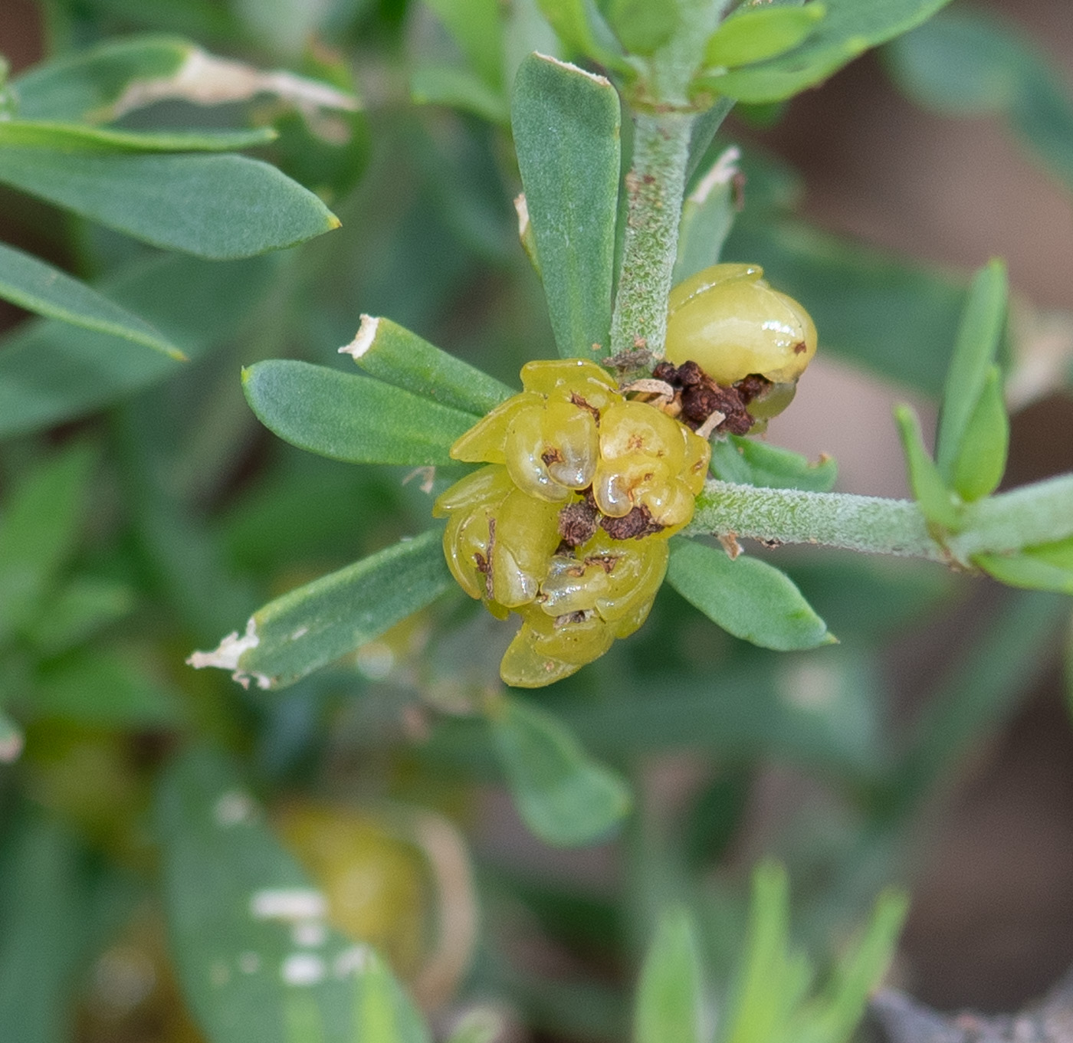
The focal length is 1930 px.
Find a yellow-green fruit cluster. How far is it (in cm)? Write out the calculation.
Location: (569, 514)
Endpoints: (527, 685), (601, 369)
Size in the image = √((601 − 527)² + (685 − 369)²) = 325 px
True size ≈ 1.1 cm
Distance = focal length × true size ÷ size in the image = 1930 × 1.1 ÷ 325 = 6.5 cm
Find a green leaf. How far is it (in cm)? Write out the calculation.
Location: (571, 195)
Endpoints: (558, 61), (586, 355)
Size in the image = √((586 − 558)² + (355 − 61)²) = 295 px
True size ≈ 1.1 cm
Distance = focal length × true size ÷ size in the image = 1930 × 1.1 ÷ 295 = 7.2 cm
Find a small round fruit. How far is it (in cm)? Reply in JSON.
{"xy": [738, 326], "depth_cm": 7.0}
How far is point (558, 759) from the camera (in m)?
0.093
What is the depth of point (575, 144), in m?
0.070
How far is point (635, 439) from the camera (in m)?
0.066
